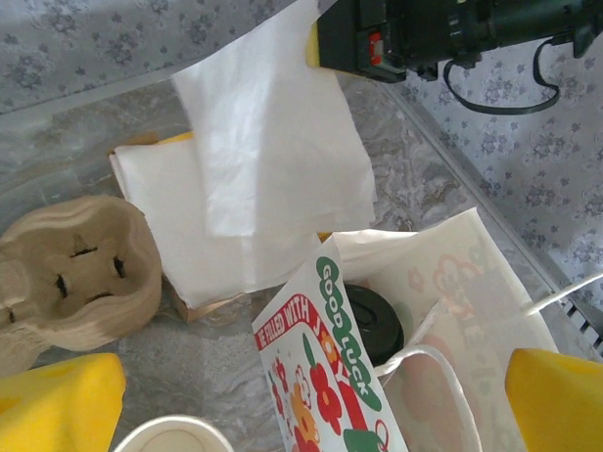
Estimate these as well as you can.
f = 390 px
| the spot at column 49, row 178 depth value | 45.0 cm. |
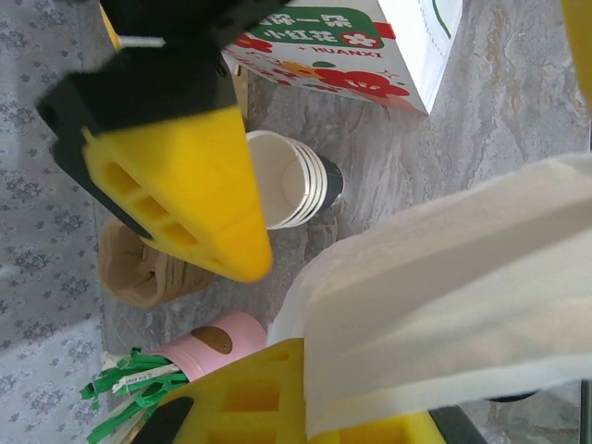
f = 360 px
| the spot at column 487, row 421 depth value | 40.9 cm. |
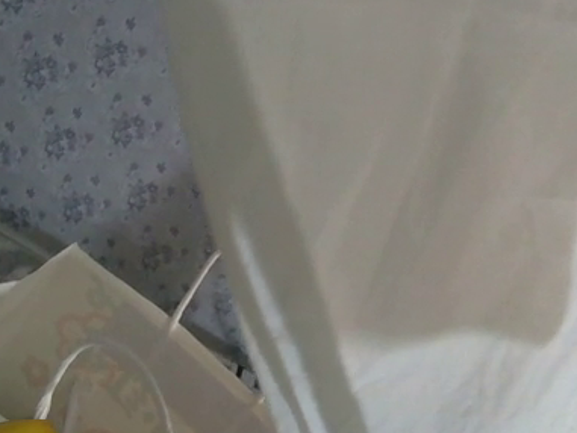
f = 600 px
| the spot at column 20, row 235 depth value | 77.5 cm. |
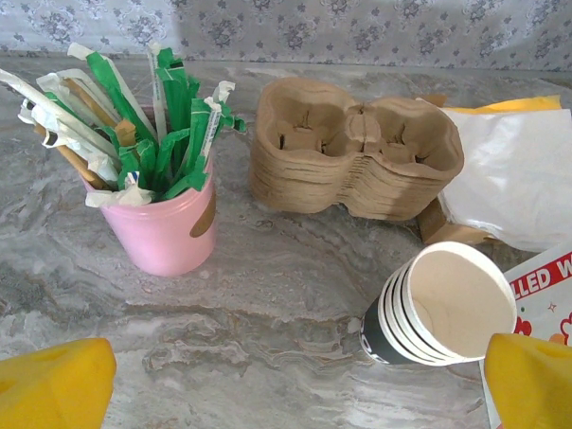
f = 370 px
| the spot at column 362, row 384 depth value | 38.4 cm. |
